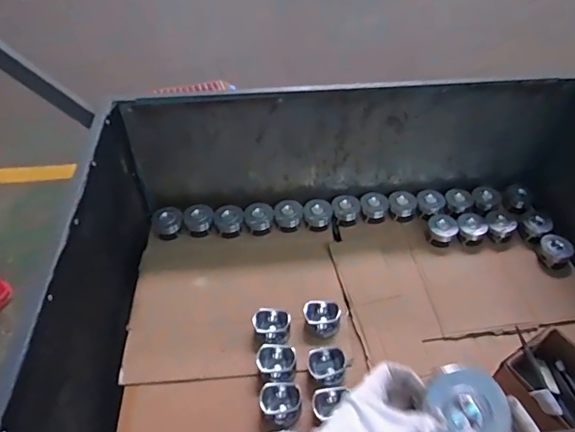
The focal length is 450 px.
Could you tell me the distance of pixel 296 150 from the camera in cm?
108.8

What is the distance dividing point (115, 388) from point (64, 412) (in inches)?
7.21

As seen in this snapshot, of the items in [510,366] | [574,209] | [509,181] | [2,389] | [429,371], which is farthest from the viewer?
[509,181]

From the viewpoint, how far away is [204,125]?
40.61 inches

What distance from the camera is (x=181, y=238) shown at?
3.793ft

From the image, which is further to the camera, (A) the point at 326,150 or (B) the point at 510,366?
(A) the point at 326,150

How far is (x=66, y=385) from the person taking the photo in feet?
2.351

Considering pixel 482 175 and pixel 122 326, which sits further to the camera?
pixel 482 175

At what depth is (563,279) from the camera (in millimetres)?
981

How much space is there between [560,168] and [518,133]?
12.6cm

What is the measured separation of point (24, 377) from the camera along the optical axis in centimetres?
59.1

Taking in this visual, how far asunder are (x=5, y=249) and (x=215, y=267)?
883mm

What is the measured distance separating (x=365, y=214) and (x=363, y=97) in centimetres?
30.6

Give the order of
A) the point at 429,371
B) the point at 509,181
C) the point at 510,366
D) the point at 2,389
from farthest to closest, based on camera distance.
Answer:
1. the point at 509,181
2. the point at 429,371
3. the point at 510,366
4. the point at 2,389

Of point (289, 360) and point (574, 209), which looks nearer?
point (289, 360)

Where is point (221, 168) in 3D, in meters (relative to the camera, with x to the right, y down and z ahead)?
(-0.160, -0.117, 1.126)

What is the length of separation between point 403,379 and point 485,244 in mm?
785

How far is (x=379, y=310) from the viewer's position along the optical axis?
3.232 feet

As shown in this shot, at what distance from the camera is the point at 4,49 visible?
872mm

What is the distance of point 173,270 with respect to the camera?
42.90 inches

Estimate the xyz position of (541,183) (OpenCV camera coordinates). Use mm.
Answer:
(632, -82, 1089)

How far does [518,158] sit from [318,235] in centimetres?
53.3

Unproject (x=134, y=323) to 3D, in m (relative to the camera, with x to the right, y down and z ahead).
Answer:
(-0.322, 0.226, 0.983)
